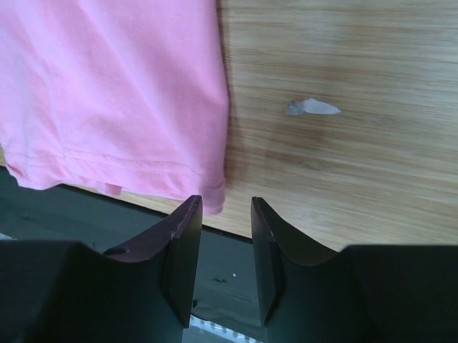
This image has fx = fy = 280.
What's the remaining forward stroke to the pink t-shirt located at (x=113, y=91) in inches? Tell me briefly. 2.2 inches.
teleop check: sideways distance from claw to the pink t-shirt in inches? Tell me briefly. 2.5 inches to the left, roughly.
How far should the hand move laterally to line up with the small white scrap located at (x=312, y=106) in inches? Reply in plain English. 1.6 inches to the right to line up with the small white scrap located at (x=312, y=106).
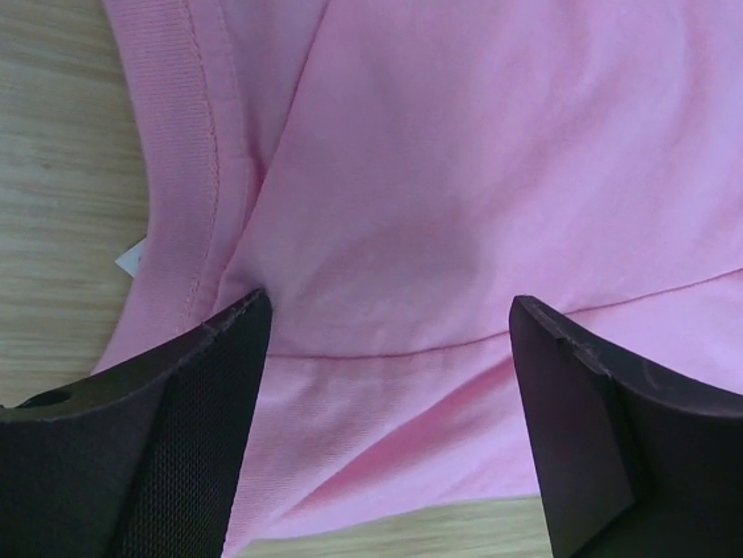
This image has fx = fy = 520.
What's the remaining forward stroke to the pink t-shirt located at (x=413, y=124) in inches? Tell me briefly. 1.5 inches.
